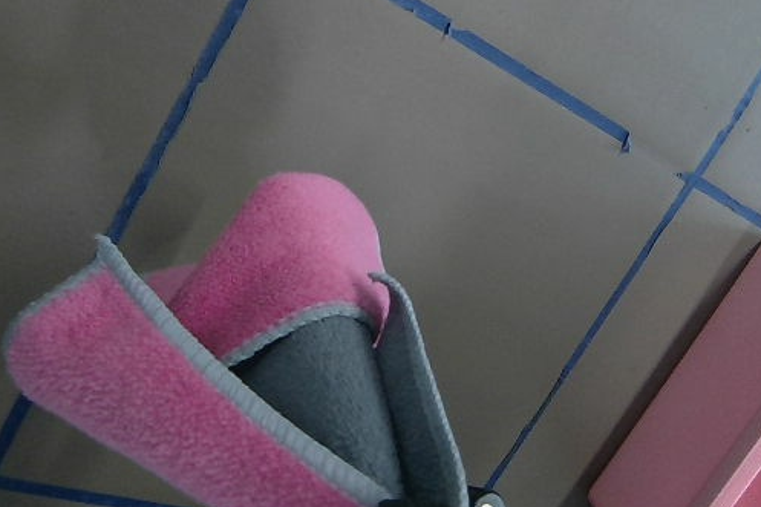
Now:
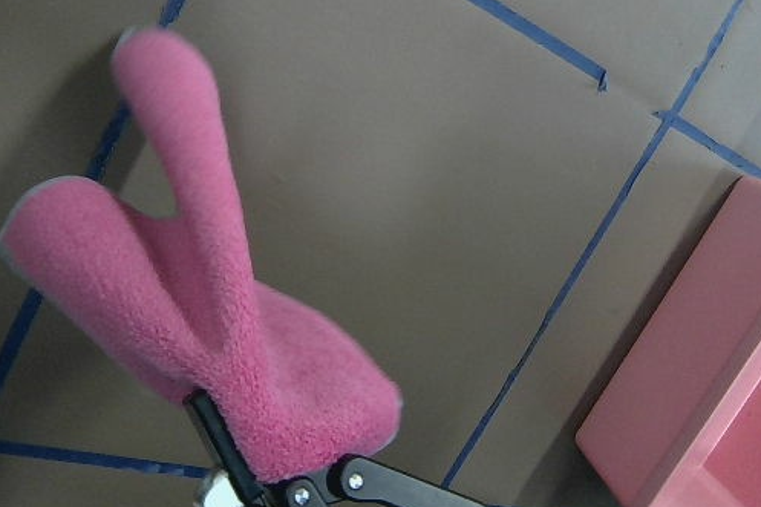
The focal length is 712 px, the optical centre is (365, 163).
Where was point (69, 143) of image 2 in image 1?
[97, 196]
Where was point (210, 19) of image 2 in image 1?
[238, 79]
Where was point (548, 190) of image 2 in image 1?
[568, 249]
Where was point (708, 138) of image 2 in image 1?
[731, 200]
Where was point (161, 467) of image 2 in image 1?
out of view
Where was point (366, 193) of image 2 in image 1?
[385, 249]
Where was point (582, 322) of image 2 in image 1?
[599, 380]
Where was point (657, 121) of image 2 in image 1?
[681, 182]
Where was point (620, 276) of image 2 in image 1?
[639, 335]
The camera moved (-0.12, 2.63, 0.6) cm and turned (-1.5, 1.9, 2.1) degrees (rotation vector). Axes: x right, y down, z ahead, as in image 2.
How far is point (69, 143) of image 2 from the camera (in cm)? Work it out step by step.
Match in image 1: (97, 196)
Lens distortion: small
Without the rotation = (97, 196) rotated by (1.5, -1.9, -2.1) degrees = (71, 188)
Parallax in y = 188 - 143 = 45 px
Pixels from centre = 188 - 163 = 25 px
Depth = (focal length * move down - pixels from centre * move ahead) / parallax = (712 * 2.63 - 25 * 0.6) / 45 = (1872.56 - 15) / 45 = 1857.56 / 45 = 41.3 cm
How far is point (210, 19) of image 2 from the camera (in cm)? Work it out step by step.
Match in image 1: (238, 79)
Lens distortion: small
Without the rotation = (238, 79) rotated by (1.5, -1.9, -2.1) degrees = (210, 65)
Parallax in y = 65 - 19 = 46 px
Pixels from centre = 65 - 163 = -98 px
Depth = (focal length * move down - pixels from centre * move ahead) / parallax = (712 * 2.63 - (-98) * 0.6) / 46 = (1872.56 - (-58.8)) / 46 = 1931.36 / 46 = 42.0 cm
